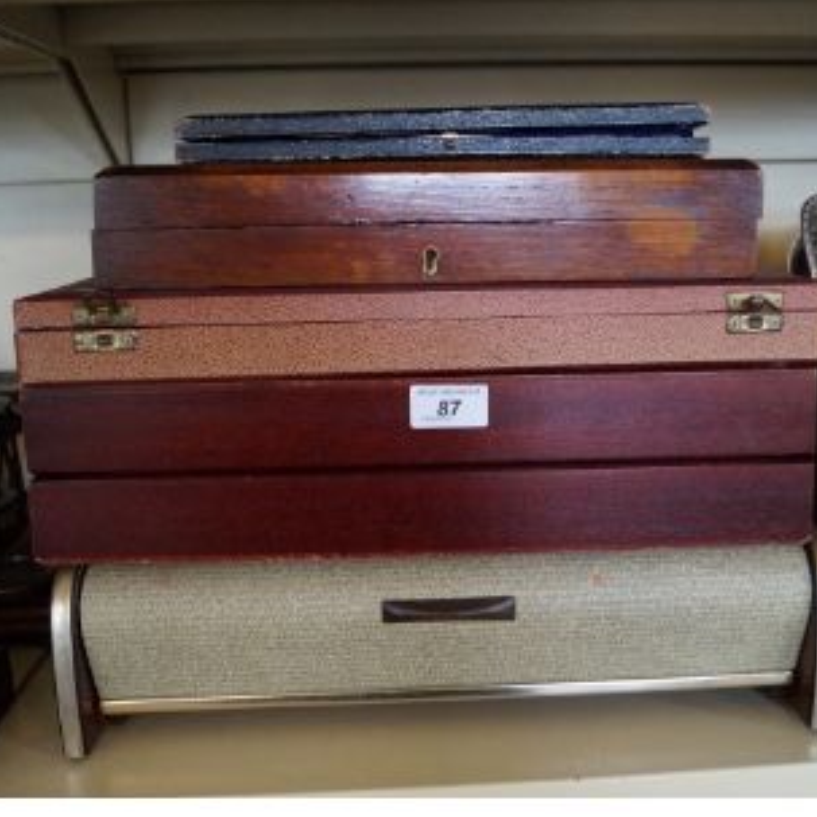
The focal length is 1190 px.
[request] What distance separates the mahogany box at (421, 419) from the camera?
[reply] 58.9 centimeters.
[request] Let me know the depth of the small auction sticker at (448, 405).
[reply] 58.8 centimeters.
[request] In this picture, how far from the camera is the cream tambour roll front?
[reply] 61.5 centimeters.
